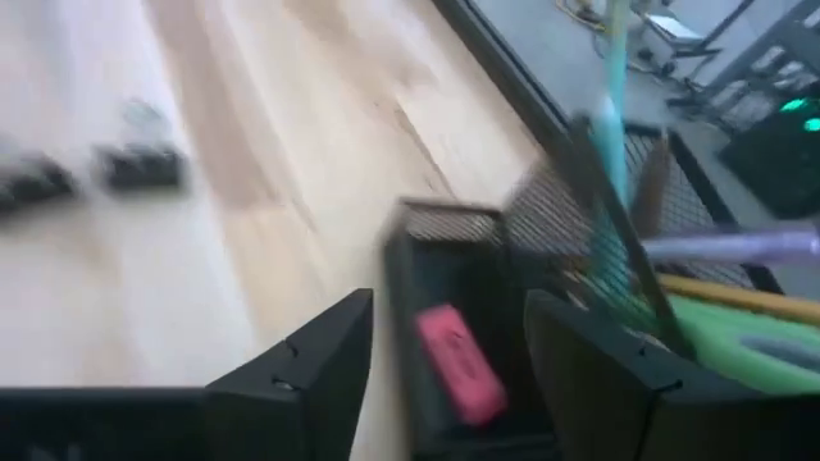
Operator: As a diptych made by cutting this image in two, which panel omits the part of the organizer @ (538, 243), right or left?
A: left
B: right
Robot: A
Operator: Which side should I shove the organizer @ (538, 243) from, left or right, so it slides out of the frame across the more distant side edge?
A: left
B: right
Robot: B
